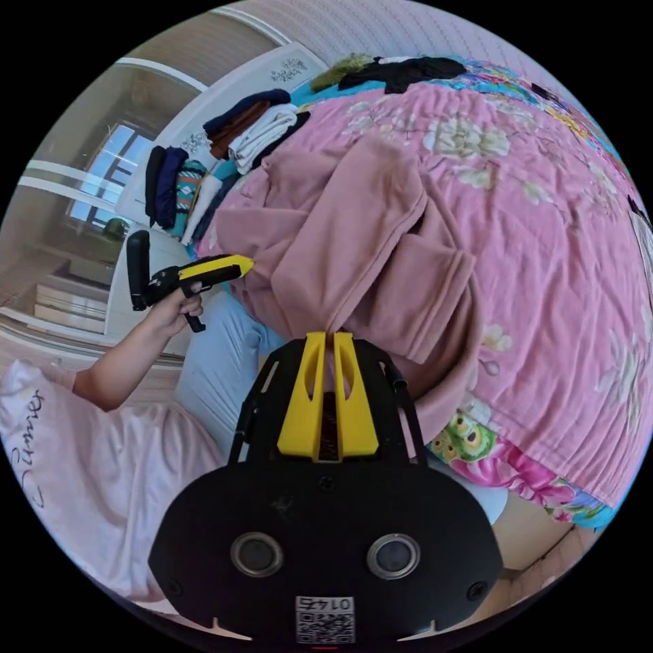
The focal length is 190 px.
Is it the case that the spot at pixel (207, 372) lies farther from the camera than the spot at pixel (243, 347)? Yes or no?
no

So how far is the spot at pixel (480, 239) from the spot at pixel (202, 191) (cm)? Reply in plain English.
That's roughly 103.3 cm.

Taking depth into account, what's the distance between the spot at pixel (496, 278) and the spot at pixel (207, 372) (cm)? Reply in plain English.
They're about 58.2 cm apart.

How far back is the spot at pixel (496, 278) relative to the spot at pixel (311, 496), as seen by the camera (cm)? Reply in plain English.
Depth difference is 13.5 cm.

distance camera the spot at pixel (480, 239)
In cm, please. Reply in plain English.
Maybe 18.7 cm.

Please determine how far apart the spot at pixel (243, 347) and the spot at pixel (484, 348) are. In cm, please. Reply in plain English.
They're about 51.8 cm apart.

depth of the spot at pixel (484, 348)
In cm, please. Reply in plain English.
About 17.8 cm.

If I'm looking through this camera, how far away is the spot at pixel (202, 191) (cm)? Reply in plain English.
Somewhere near 61.5 cm.

